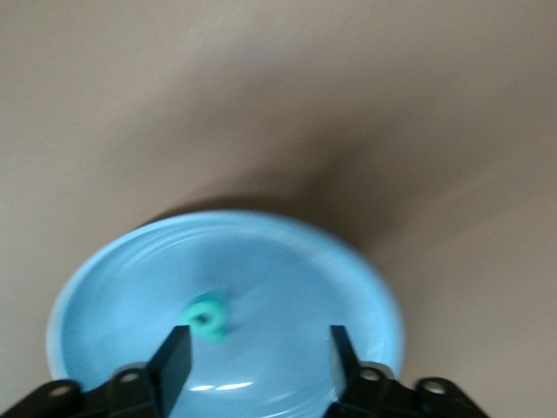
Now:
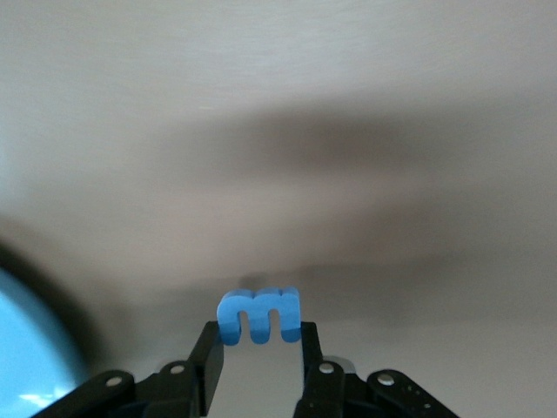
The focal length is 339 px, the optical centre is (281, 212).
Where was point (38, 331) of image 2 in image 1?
[346, 258]
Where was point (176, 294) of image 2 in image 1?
[440, 184]
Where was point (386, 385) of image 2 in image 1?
on the gripper
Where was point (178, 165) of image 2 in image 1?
[435, 38]
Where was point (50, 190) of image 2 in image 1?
[302, 119]
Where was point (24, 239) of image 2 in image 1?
[278, 186]
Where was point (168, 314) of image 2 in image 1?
[434, 209]
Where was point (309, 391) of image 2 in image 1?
on the gripper
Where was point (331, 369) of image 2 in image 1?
on the gripper
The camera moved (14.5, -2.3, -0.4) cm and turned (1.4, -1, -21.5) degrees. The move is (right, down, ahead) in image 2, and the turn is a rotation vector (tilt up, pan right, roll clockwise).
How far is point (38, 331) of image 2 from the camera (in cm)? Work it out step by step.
Match in image 1: (346, 258)
Lens distortion: small
Corrected for the turn = (346, 258) rotated by (-1.4, 1, 21.5) degrees = (329, 288)
Shift in x = 329 - 38 = 291 px
Pixels from centre = 329 - 281 = 48 px
Depth = (focal length × move right - pixels from centre × move ahead) / shift = (339 × 14.5 - 48 × (-0.4)) / 291 = (4915.5 - (-19.2)) / 291 = 4934.7 / 291 = 17.0 cm
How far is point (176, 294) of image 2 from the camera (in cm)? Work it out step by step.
Match in image 1: (440, 184)
Lens distortion: small
Corrected for the turn = (440, 184) rotated by (-1.4, 1, 21.5) degrees = (445, 254)
Shift in x = 445 - 176 = 269 px
Pixels from centre = 445 - 281 = 164 px
Depth = (focal length × move right - pixels from centre × move ahead) / shift = (339 × 14.5 - 164 × (-0.4)) / 269 = (4915.5 - (-65.6)) / 269 = 4981.1 / 269 = 18.5 cm
